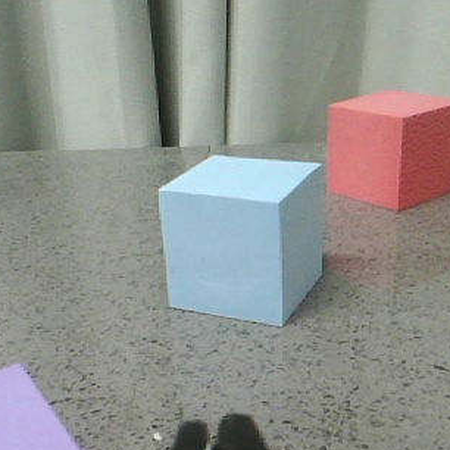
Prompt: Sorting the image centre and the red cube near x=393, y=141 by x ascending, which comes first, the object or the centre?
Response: the centre

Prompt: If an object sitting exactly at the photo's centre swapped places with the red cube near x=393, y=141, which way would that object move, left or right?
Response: right

